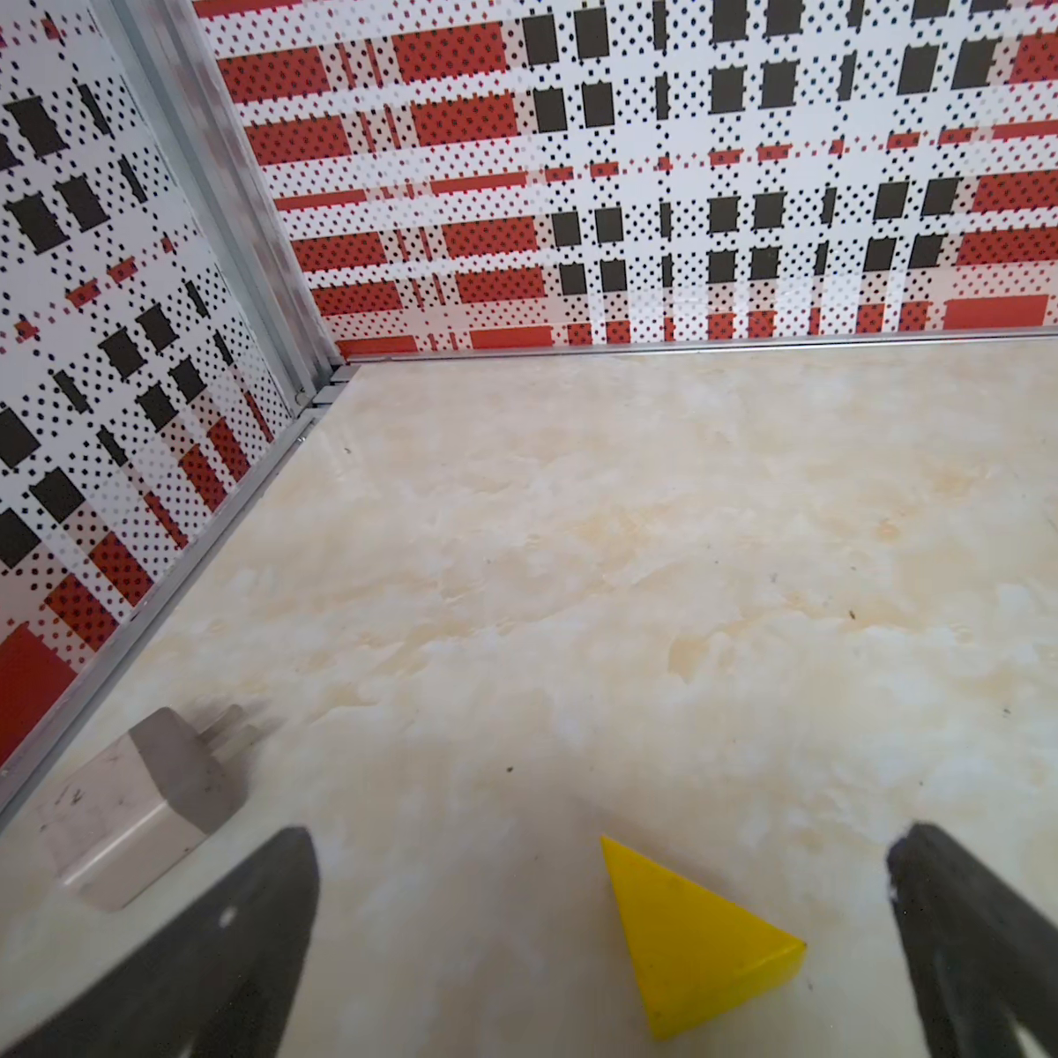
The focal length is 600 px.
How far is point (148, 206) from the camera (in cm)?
35.9
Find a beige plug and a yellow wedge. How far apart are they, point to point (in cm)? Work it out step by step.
Beige plug: pixel (145, 802), depth ≈ 18.8 cm
Yellow wedge: pixel (709, 953), depth ≈ 14.2 cm
Gap across the image ≈ 17.1 cm
Depth gap = 18.8 - 14.2 = 4.6 cm
Total distance = √(gap across the image² + depth gap²) = √(17.1² + 4.6²) = 17.7 cm
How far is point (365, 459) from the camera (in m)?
0.359
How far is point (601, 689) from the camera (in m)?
0.231
